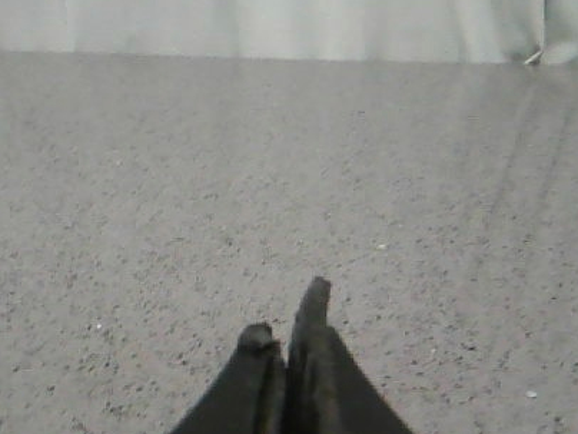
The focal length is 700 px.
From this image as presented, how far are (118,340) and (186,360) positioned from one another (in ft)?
0.117

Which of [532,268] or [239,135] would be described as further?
[239,135]

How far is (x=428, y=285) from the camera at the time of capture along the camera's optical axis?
0.372m

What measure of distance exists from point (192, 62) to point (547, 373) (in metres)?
0.571

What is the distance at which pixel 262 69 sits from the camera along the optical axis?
761mm

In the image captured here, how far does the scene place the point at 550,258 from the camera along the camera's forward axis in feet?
1.309

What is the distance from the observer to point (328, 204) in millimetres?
459

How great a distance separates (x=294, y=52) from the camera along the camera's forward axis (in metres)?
0.805

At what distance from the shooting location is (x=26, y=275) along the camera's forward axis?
0.372 metres

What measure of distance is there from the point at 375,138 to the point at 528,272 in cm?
21.8

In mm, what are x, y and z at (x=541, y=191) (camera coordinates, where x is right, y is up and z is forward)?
(175, 18, 485)

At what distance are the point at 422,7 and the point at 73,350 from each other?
0.603m

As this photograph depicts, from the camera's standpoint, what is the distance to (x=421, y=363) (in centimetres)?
31.3

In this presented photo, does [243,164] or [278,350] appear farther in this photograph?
[243,164]

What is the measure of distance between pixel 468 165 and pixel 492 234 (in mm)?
113

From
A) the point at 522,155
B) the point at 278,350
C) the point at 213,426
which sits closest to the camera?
the point at 213,426

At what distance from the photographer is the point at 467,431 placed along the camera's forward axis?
0.276 meters

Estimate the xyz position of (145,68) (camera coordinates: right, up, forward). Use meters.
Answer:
(-0.153, 0.158, 0.748)

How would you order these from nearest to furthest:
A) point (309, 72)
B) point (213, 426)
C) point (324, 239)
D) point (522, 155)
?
point (213, 426), point (324, 239), point (522, 155), point (309, 72)

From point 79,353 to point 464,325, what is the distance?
180 mm

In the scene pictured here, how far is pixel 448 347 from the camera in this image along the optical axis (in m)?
0.324

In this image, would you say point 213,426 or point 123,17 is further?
point 123,17

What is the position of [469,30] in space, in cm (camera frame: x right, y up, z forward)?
(20.5, 21.1, 79.6)
